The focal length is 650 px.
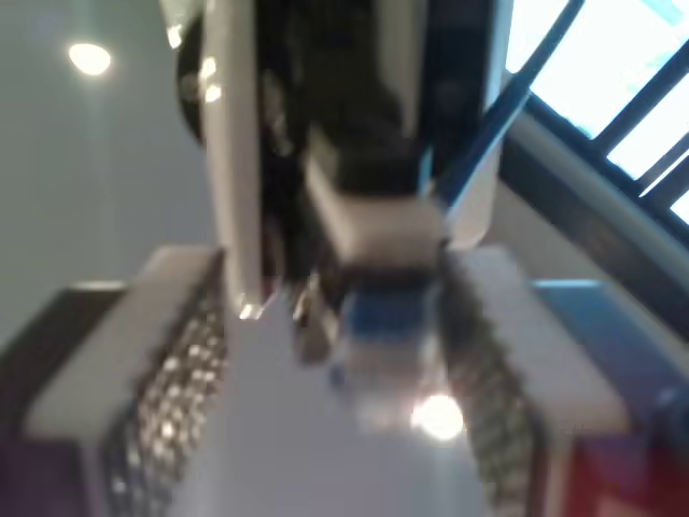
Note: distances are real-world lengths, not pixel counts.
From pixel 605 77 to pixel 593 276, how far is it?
71.4 centimetres

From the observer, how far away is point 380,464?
0.242 ft

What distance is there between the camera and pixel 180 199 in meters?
1.914

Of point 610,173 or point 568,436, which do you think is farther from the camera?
point 610,173

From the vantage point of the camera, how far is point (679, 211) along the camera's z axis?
2349 millimetres

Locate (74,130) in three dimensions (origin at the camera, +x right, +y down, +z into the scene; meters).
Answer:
(-0.740, -0.365, 1.832)

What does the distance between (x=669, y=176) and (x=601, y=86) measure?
15.66 inches

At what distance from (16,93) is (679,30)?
2052mm

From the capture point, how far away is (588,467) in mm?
72

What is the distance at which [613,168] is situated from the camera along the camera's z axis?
2.365 meters

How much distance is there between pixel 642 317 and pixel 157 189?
1791mm

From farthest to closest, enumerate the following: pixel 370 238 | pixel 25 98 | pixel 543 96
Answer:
pixel 543 96 → pixel 25 98 → pixel 370 238

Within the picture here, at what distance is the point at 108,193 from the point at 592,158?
5.426 feet

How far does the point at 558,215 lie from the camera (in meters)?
2.436

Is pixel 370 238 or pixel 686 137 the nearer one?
pixel 370 238

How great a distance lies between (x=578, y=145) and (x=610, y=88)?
216 mm

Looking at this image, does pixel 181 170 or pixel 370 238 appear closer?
pixel 370 238

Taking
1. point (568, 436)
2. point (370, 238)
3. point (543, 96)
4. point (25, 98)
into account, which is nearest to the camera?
point (568, 436)

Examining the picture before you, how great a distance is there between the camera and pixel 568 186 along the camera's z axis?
94.31 inches

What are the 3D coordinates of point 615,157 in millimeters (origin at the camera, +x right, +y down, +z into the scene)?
(974, -373, 2354)

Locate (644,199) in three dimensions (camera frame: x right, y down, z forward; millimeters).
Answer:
(1084, -225, 2370)

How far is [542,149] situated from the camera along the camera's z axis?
7.836 ft

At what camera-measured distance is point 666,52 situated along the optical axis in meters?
2.215
